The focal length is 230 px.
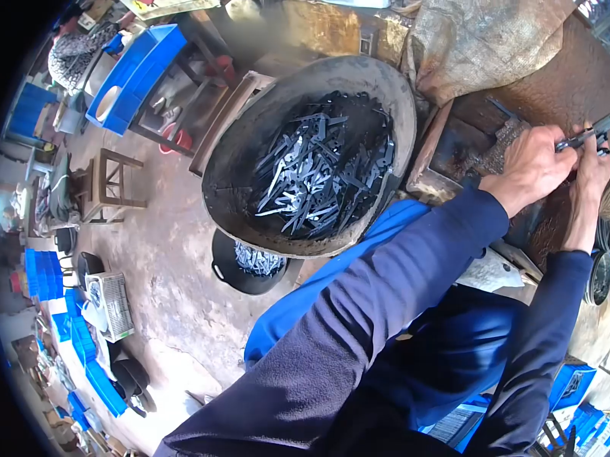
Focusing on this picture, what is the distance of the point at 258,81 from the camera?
65.7 cm

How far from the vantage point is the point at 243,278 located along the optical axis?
3.839 feet

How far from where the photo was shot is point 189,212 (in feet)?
4.560

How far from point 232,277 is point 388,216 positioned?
100.2 centimetres

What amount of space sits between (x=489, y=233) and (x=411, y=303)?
0.107 m

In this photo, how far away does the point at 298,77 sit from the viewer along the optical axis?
0.427 metres

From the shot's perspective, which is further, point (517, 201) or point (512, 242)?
point (512, 242)

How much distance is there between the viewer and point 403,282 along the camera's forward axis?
0.640ft

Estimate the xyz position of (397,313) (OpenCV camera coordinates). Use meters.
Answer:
(0.087, 0.082, 0.201)

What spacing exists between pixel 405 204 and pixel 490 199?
0.128 meters

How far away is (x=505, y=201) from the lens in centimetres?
16.5

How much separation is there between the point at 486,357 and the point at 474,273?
28.5 cm

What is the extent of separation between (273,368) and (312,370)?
1.23 inches

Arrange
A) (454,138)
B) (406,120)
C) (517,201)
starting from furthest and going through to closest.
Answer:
(454,138) > (406,120) > (517,201)

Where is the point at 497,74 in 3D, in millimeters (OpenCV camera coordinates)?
(276, -246, 205)

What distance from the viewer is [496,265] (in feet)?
1.345

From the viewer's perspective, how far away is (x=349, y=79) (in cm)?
44.4

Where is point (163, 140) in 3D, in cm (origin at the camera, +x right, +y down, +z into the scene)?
(-81.9, -49.0, 107.6)

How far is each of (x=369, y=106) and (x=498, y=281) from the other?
1.751 ft

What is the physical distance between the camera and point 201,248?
1.398 metres

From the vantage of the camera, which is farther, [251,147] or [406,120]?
[251,147]

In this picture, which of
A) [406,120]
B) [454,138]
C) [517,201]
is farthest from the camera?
[454,138]
